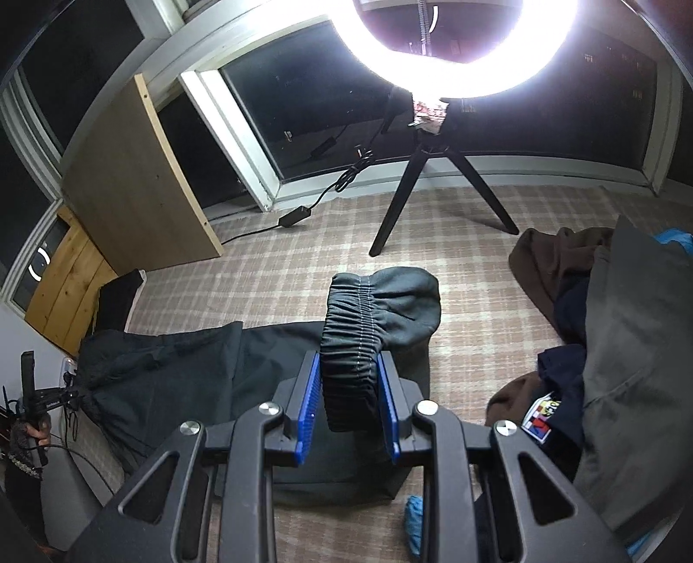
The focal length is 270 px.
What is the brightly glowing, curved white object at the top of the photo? It is a ring light.
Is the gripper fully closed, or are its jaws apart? Jaws apart, holding fabric
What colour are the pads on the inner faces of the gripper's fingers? The pads are blue.
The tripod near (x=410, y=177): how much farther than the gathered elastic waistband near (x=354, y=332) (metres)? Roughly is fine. Approximately 0.17 metres.
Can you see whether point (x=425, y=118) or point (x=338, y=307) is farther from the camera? That's point (x=425, y=118).
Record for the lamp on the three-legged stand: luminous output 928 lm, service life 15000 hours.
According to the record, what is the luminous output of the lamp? 928 lm
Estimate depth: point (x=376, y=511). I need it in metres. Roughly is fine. Approximately 0.19 metres.
